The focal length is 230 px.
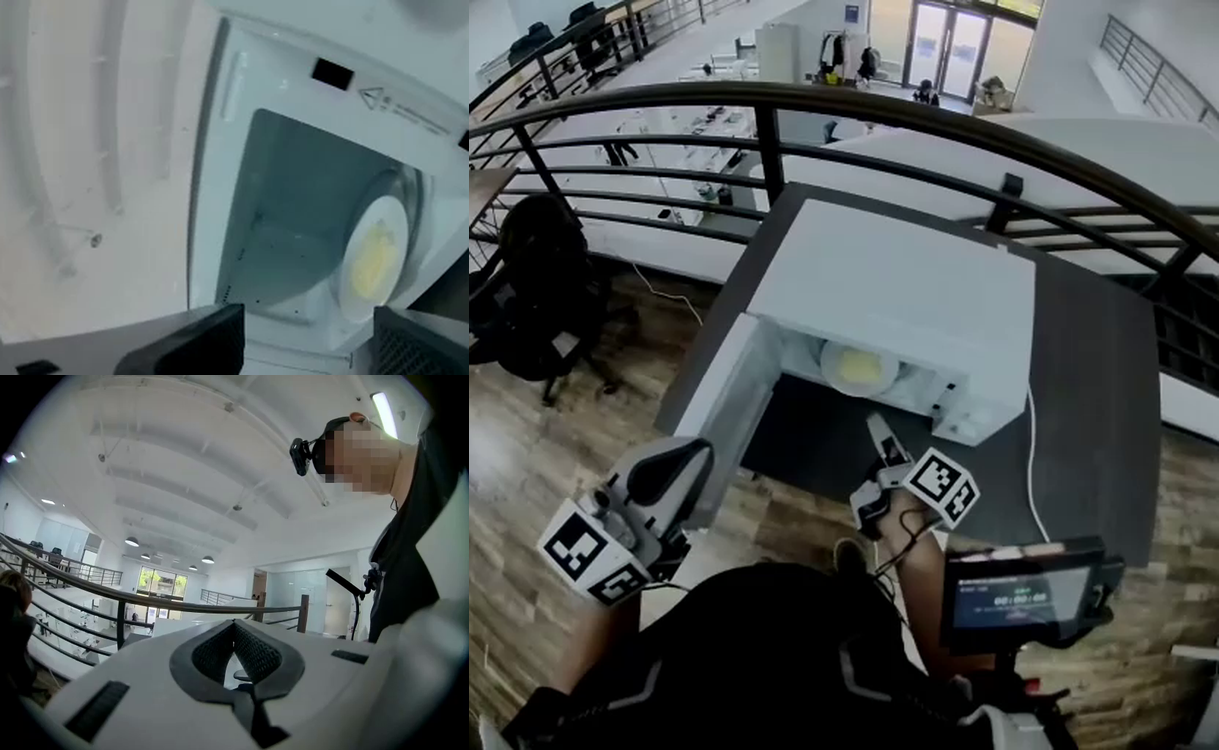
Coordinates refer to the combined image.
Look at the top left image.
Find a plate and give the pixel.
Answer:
[375,252]

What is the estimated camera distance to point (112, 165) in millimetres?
3851

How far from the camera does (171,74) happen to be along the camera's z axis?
4.213 meters

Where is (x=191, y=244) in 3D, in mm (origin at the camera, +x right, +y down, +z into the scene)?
(-39, 49, 202)

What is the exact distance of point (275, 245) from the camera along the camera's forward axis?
41.1 cm

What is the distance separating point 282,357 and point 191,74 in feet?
16.937

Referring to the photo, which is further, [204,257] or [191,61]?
[191,61]

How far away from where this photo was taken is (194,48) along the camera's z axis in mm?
4373

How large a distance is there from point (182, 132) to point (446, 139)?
5318 millimetres

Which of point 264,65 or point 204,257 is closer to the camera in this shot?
point 264,65

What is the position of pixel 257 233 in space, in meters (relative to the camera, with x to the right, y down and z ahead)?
(0.042, 0.087, 0.427)

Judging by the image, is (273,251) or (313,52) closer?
(313,52)

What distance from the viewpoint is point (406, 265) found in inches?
6.42

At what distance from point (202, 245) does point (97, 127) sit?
3.837m

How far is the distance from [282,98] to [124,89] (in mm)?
4088

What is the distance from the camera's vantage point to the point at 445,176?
0.337 ft

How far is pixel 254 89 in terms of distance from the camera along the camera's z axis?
12.3 cm

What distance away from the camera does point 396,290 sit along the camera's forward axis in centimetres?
16.6
